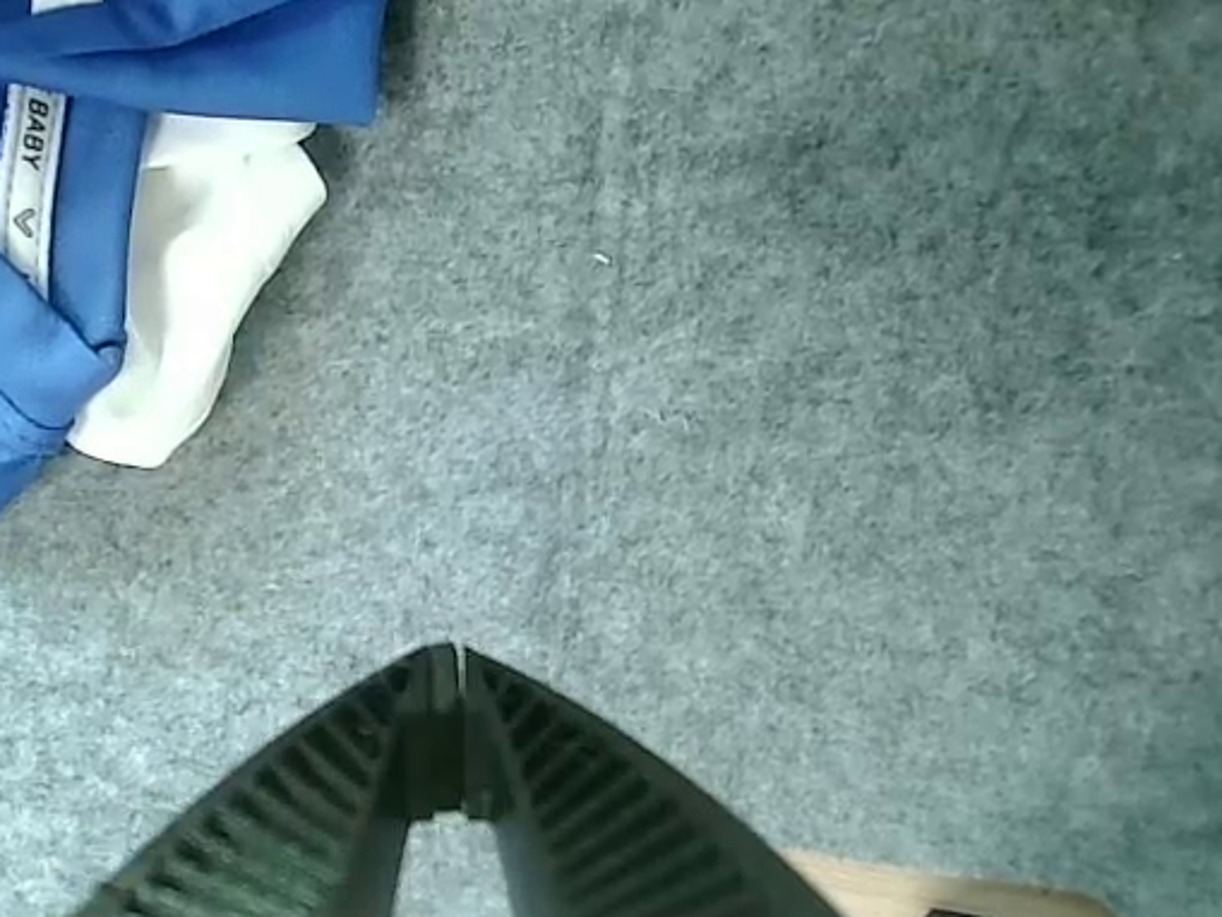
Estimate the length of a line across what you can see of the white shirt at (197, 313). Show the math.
Physical size ≈ 7.5 cm
Edge pixels: (156, 466), (250, 123)
Apparent size = √((250 - 156)² + (466 - 123)²) = 356 px
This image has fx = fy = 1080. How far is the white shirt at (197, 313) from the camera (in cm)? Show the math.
Distance = focal length · physical size / apparent size = 1080 · 7.5 / 356 = 22.8 cm
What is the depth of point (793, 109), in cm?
22.0
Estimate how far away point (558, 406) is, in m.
0.239
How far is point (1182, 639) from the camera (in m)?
0.226
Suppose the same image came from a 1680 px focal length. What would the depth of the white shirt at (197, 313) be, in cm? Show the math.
Distance = focal length · physical size / apparent size = 1680 · 7.5 / 356 = 35.4 cm
